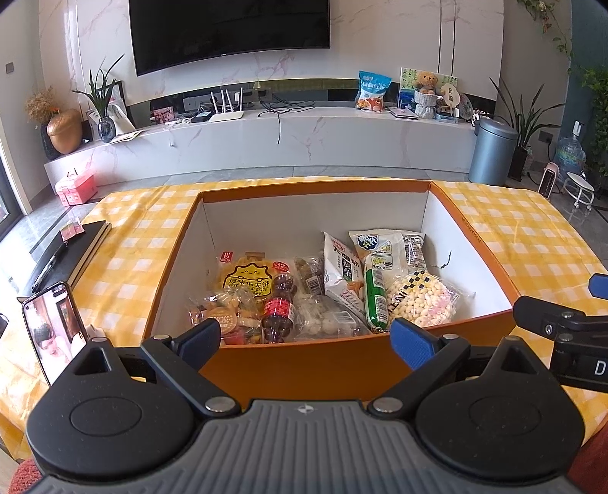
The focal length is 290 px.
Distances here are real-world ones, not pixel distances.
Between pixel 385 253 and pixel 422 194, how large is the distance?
3.68 inches

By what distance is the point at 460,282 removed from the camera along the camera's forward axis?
0.274 meters

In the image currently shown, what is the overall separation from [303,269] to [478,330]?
20.9 centimetres

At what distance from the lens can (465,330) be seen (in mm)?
173

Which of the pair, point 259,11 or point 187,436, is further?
point 259,11

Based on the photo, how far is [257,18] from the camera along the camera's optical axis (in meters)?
1.179

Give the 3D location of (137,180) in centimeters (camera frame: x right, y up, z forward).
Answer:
(-111.0, 45.0, 164.7)

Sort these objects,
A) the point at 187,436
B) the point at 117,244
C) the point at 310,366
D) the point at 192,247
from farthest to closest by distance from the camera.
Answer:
the point at 117,244 > the point at 192,247 > the point at 310,366 > the point at 187,436

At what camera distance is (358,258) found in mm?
364

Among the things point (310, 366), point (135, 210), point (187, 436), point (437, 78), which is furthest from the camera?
point (437, 78)

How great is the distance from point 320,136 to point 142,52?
1.268 m

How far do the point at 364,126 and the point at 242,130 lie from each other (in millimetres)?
669

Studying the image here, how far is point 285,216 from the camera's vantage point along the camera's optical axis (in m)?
0.349

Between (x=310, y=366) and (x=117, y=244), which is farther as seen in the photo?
(x=117, y=244)

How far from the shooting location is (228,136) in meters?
1.486

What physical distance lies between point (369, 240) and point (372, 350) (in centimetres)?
19.3

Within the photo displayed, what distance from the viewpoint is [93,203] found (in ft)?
4.907

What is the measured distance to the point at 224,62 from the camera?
1.419 meters

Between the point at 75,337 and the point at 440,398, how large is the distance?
30.4 centimetres

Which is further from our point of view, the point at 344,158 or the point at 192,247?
the point at 344,158

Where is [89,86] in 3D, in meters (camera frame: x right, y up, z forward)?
(-1.537, 1.167, 1.367)

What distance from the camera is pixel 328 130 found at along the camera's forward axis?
4.798ft

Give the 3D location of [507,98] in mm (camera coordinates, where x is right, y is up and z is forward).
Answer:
(1404, 1044, 1406)
